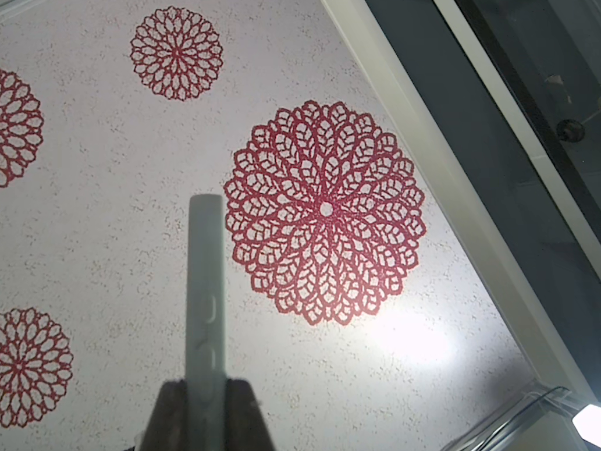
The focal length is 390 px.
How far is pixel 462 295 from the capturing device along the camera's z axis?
2.751ft

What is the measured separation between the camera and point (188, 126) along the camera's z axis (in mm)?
663

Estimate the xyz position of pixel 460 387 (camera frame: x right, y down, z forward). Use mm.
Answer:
(268, 265, 829)

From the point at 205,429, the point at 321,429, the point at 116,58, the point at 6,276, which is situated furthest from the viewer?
the point at 321,429

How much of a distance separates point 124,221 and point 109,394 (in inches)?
10.46

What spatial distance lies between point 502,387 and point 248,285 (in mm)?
501

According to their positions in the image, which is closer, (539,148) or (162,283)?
(162,283)

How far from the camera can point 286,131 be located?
72.6 centimetres

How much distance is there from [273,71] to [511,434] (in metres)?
0.729

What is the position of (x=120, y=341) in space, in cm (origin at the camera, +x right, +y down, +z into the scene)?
(-30.3, 18.2, 62.3)

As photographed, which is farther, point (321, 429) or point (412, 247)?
point (412, 247)

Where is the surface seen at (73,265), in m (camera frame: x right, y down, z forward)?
(-0.380, 0.064, 0.597)

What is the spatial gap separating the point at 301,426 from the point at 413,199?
43.1cm

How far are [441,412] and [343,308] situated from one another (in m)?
0.245

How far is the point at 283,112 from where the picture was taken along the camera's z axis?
72.5 cm

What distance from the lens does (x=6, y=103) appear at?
0.556m

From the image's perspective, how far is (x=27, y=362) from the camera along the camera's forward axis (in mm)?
572

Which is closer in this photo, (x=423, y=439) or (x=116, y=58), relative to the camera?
(x=116, y=58)

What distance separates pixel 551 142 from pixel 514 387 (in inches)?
57.68

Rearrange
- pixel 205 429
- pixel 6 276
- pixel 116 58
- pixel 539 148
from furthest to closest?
1. pixel 539 148
2. pixel 116 58
3. pixel 6 276
4. pixel 205 429

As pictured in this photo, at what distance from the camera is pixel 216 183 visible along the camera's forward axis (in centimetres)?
68.0

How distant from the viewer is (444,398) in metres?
0.818

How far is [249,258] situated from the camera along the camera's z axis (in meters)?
0.699
